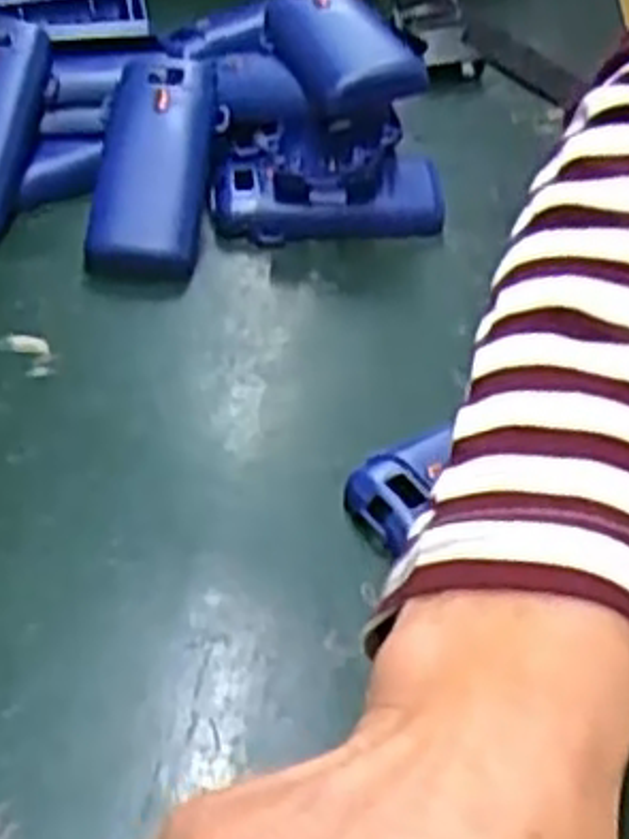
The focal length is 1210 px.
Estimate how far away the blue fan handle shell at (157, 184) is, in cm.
49.1
